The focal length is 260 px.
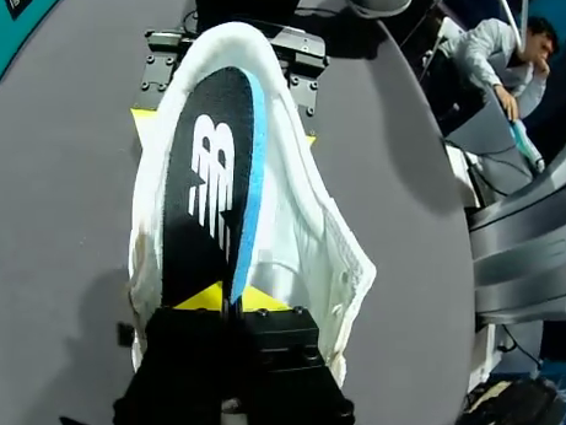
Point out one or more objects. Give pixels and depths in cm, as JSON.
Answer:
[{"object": "shoe", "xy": [314, 229], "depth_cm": 11.5}]

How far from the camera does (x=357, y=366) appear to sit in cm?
19.3

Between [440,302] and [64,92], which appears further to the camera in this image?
[440,302]

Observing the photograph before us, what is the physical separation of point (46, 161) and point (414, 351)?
15.24 inches

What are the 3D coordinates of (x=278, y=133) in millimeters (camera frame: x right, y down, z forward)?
(-2, -39, 125)

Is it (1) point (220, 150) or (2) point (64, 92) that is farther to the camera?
(2) point (64, 92)

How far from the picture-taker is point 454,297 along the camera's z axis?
25.7cm

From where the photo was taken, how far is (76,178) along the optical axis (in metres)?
0.153

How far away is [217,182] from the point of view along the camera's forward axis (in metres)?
0.100

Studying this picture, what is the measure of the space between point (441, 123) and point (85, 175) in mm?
1595

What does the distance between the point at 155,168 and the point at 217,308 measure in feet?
0.214

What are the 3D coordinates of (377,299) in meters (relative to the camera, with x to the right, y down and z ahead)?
(0.087, 0.079, 0.217)

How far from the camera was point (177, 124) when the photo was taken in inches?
4.21

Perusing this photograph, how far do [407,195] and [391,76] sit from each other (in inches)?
7.90

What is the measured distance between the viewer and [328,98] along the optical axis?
266 mm

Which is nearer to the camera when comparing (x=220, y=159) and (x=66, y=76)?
(x=220, y=159)

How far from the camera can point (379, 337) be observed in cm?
20.7

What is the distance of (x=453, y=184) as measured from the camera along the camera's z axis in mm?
312
